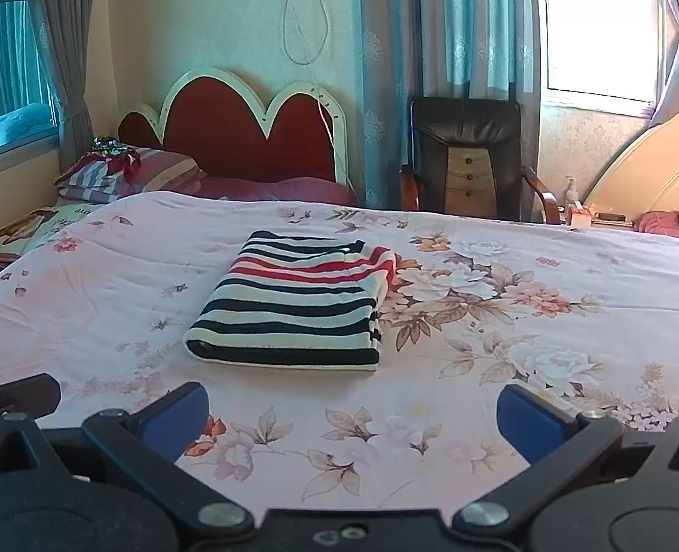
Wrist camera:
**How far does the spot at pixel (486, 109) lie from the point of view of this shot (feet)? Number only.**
5.3

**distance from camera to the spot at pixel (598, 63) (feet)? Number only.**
5.1

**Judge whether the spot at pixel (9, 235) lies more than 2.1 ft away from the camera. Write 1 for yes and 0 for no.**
1

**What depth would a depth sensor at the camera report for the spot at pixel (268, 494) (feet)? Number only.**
1.1

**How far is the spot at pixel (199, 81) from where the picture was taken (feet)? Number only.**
6.8

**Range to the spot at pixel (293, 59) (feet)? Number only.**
6.4

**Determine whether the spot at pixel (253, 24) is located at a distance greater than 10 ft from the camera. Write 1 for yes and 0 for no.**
0

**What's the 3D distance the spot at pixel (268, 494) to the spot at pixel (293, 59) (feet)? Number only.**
6.7

